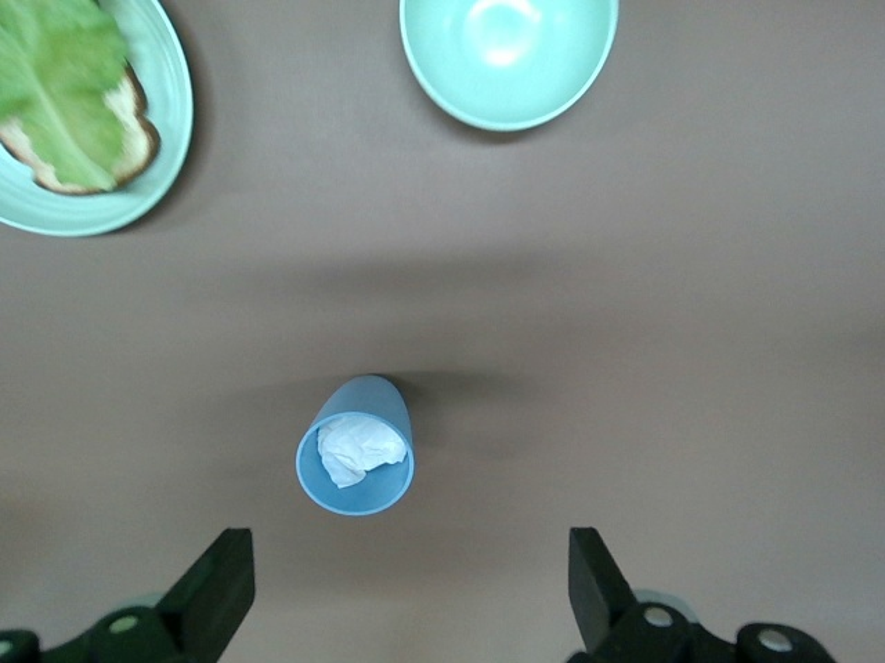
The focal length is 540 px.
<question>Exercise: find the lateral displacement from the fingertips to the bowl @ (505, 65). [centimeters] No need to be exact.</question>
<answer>5 right</answer>
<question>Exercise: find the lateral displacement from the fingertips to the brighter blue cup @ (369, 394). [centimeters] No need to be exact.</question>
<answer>5 left</answer>
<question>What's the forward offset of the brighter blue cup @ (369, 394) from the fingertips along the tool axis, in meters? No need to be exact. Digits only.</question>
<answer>0.23</answer>
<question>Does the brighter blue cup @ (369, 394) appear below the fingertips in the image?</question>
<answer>no</answer>
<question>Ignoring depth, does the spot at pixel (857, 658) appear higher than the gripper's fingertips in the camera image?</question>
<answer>no</answer>
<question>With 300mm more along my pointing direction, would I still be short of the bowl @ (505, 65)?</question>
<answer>no</answer>
